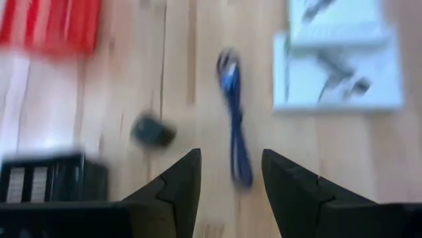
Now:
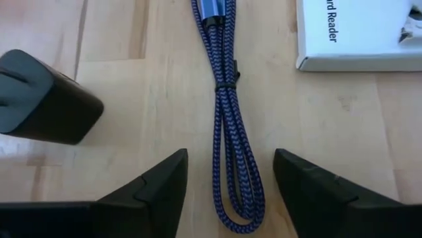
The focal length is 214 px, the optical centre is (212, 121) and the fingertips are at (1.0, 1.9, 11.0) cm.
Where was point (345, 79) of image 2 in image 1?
[298, 115]
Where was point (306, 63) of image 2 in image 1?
[275, 110]
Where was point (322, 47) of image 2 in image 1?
[282, 102]
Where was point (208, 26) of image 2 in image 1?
[227, 94]
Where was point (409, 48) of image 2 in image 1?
[326, 102]
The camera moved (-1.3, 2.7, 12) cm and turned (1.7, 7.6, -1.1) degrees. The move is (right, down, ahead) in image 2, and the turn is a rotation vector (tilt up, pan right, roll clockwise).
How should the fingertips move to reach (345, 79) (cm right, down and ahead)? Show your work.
Match in image 1: (298, 115)
Lens distortion: small
Corrected for the turn = (298, 115) rotated by (-1.7, -7.6, 1.1) degrees = (267, 123)
Parallax in x = 267 − 345 = -78 px
Pixels from centre = 267 − 212 = 55 px
Depth = (focal length × move right − pixels from centre × move ahead) ÷ parallax = (214 × (-1.3) − 55 × 12) ÷ (-78) = (-278.2 − 660) ÷ (-78) = -938.2 ÷ (-78) = 12.0 cm
Right of the camera = (x − centre x) × depth ÷ focal length = (345 − 212) × 12.0 ÷ 214 = 7.5 cm
Down from the camera = (y − centre y) × depth ÷ focal length = (79 − 121) × 12.0 ÷ 214 = -2.4 cm
Offset = (right, down, depth) − fingertips = (7.5, -2.4, 12.0) − (1.0, 1.9, 11.0) = (6.5, -4.3, 1.0) cm
If I closed now, would that point be between the fingertips? no
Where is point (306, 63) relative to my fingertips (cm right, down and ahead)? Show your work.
Match in image 1: (275, 110)
Lens distortion: small
Corrected for the turn = (275, 110) rotated by (-1.7, -7.6, 1.1) degrees = (245, 118)
Parallax in x = 245 − 306 = -61 px
Pixels from centre = 245 − 212 = 33 px
Depth = (focal length × move right − pixels from centre × move ahead) ÷ parallax = (214 × (-1.3) − 33 × 12) ÷ (-61) = (-278.2 − 396) ÷ (-61) = -674.2 ÷ (-61) = 11.1 cm
Right of the camera = (x − centre x) × depth ÷ focal length = (306 − 212) × 11.1 ÷ 214 = 4.9 cm
Down from the camera = (y − centre y) × depth ÷ focal length = (63 − 121) × 11.1 ÷ 214 = -3.0 cm
Offset = (right, down, depth) − fingertips = (4.9, -3.0, 11.1) − (1.0, 1.9, 11.0) = (3.9, -4.9, 0.1) cm
If I closed now, would that point be between the fingertips? no
